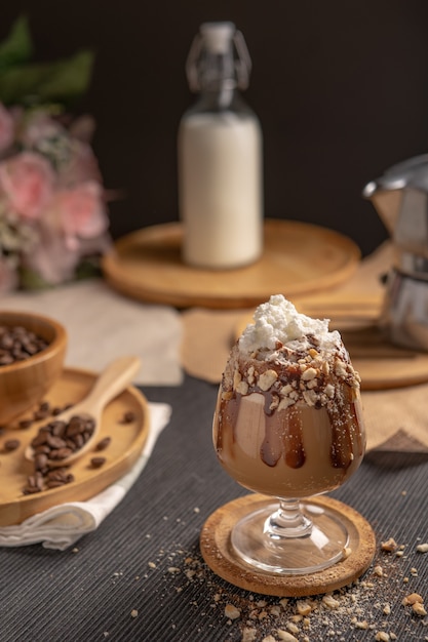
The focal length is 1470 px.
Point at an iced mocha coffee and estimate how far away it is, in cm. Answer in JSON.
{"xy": [289, 406], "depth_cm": 82.0}
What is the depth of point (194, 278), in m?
1.328
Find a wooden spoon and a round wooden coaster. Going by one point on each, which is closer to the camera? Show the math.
Wooden spoon: at (95, 403), depth ≈ 101.3 cm
Round wooden coaster: at (284, 584), depth ≈ 83.2 cm
Compare the depths: 83.2 < 101.3
Closer: round wooden coaster
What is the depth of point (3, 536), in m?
0.896
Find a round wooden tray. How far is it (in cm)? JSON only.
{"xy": [229, 287], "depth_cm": 129.6}
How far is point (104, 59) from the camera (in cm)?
145.6
